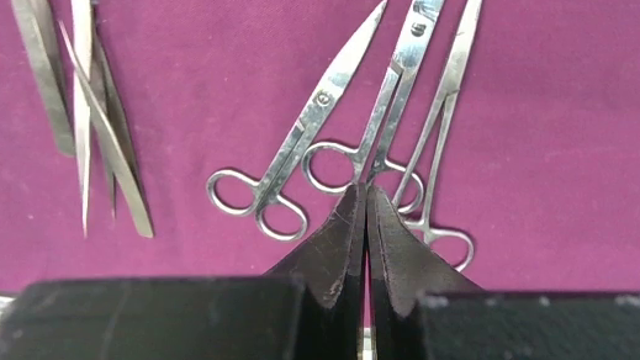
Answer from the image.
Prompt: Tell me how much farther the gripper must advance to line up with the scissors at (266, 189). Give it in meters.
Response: roughly 0.047 m

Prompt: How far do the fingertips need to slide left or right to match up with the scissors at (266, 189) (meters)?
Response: left: 0.048 m

